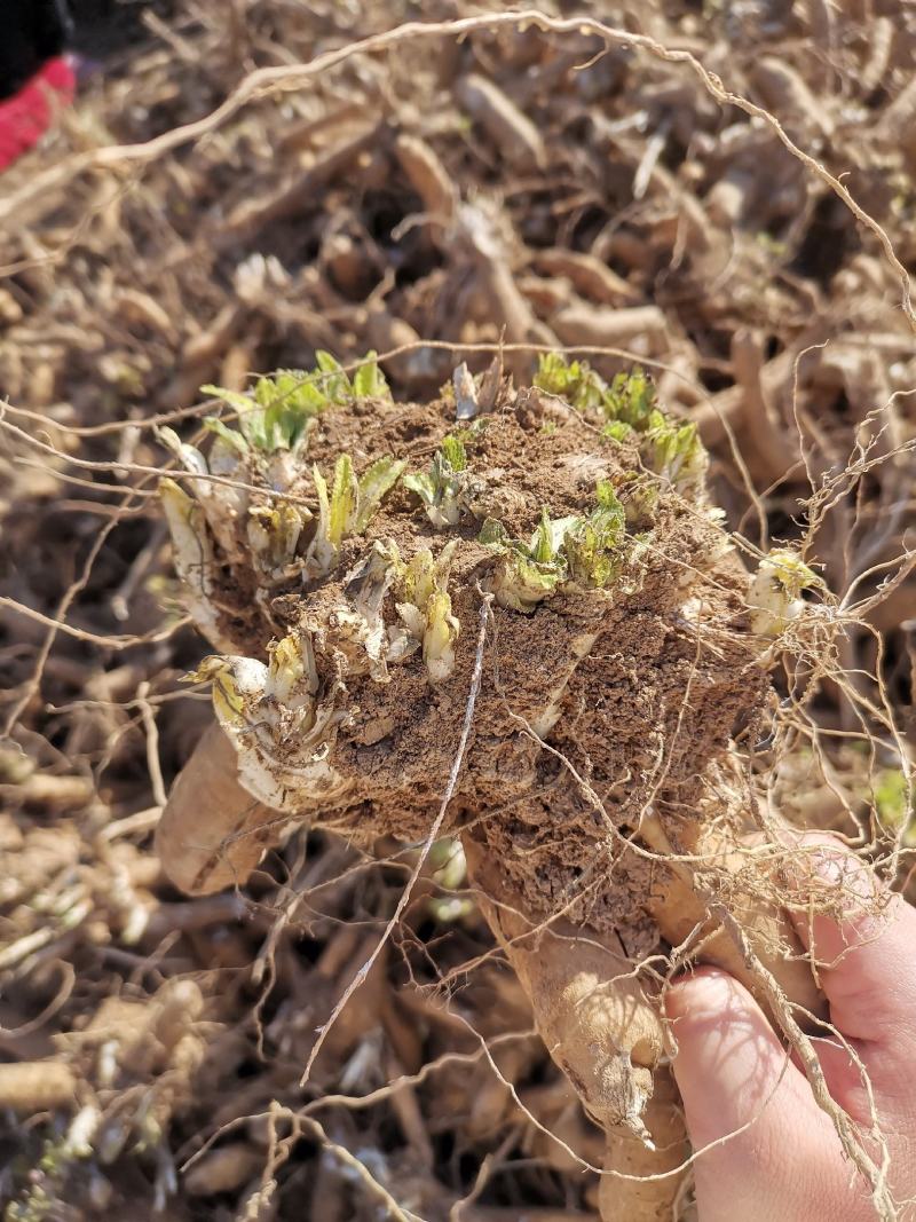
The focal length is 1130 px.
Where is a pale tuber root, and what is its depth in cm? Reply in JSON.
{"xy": [711, 935], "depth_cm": 20.3}
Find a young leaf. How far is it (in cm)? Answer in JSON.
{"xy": [376, 489], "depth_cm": 19.8}
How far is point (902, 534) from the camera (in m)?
0.279
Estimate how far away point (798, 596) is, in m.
0.201
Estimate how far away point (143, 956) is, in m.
0.281
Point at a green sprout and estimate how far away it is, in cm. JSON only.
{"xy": [291, 402], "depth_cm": 21.3}
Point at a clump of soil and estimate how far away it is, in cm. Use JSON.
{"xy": [544, 668], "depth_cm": 19.4}
